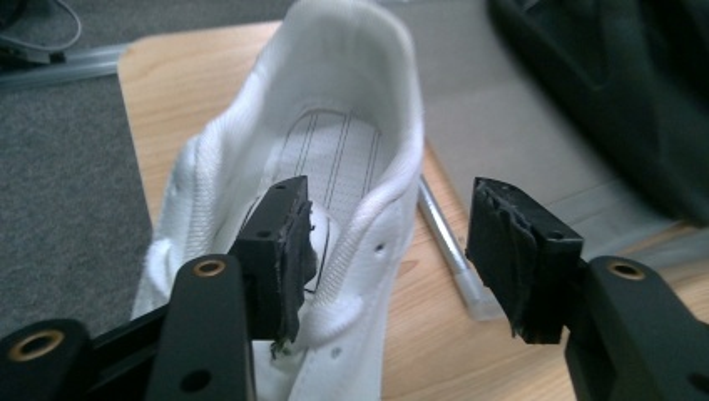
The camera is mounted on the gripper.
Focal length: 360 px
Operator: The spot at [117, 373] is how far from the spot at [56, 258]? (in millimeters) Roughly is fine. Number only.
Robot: 942
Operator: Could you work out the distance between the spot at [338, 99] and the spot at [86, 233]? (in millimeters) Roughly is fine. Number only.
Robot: 849
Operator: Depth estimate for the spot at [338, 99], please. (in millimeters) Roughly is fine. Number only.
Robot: 213
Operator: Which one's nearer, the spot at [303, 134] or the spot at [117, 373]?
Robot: spot at [117, 373]
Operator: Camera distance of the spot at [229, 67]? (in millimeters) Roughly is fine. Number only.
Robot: 231
